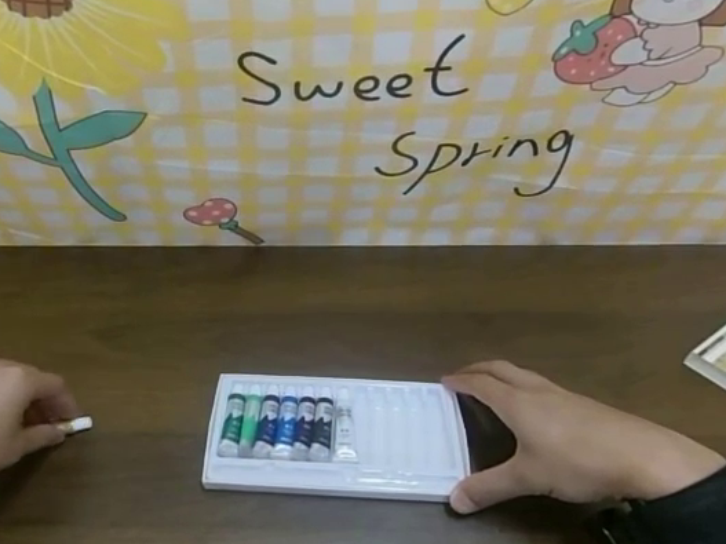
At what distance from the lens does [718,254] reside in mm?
697

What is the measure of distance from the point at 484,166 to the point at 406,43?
163 mm

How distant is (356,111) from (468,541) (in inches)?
12.94

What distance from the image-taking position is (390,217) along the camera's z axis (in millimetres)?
621

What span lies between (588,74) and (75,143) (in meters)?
0.380

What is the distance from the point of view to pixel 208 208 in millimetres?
577

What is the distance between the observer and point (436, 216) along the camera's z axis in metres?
0.631

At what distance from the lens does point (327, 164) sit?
53.6 centimetres

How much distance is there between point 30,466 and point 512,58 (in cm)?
46.6

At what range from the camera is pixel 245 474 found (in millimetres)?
453

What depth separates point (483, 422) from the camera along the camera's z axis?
0.521m

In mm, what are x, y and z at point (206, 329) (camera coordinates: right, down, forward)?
(-134, 54, 564)

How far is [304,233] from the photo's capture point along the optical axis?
24.96 inches

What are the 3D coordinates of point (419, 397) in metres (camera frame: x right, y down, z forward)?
(0.040, 0.104, 0.521)

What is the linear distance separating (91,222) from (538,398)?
0.407m

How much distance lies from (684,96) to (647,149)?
0.057 meters

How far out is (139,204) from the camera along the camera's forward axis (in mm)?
564

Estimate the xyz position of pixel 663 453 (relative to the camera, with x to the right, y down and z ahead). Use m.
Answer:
(0.154, 0.105, 0.383)
